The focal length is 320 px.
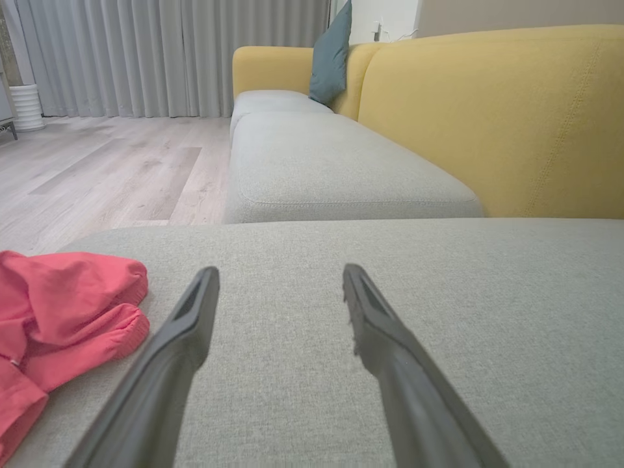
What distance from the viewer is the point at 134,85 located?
3208mm

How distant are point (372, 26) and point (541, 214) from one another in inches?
81.83

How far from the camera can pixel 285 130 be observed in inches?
42.89

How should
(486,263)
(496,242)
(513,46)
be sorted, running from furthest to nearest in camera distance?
(513,46)
(496,242)
(486,263)

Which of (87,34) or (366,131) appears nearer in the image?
(366,131)

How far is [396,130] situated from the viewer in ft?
3.990

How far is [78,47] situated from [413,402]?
4.186 metres

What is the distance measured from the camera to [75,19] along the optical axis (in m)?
2.841

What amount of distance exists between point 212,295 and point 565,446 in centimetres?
25.0

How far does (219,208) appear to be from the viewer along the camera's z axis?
137.3 centimetres

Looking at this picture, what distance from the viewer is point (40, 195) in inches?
53.97

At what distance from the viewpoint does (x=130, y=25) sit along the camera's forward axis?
2.964 meters

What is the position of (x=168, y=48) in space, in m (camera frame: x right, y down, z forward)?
(-1.455, -1.895, 3.133)

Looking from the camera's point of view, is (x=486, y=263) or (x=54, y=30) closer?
(x=486, y=263)

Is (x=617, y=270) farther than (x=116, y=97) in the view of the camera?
No

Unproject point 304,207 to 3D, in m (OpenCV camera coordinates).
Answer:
(-0.016, -0.053, 0.635)

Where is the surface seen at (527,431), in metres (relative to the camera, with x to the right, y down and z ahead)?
(0.140, 0.128, 0.209)

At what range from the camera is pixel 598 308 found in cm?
31.9

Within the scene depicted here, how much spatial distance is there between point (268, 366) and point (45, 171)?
6.963 ft

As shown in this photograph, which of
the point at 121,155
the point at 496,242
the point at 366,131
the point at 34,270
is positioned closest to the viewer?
the point at 34,270

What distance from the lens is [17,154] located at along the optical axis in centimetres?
191.0

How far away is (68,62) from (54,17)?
1.295ft

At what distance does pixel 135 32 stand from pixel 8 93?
137.8cm
